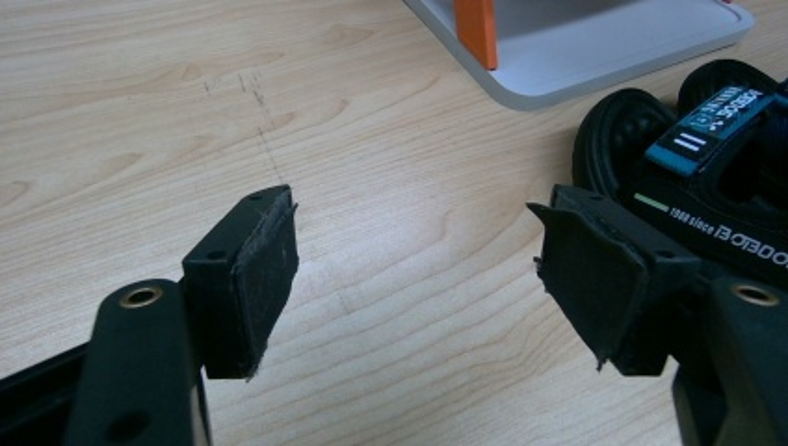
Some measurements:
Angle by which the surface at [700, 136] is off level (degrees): 20 degrees
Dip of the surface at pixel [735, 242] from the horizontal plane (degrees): 72 degrees
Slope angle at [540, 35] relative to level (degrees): 1 degree
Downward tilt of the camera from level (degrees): 57 degrees
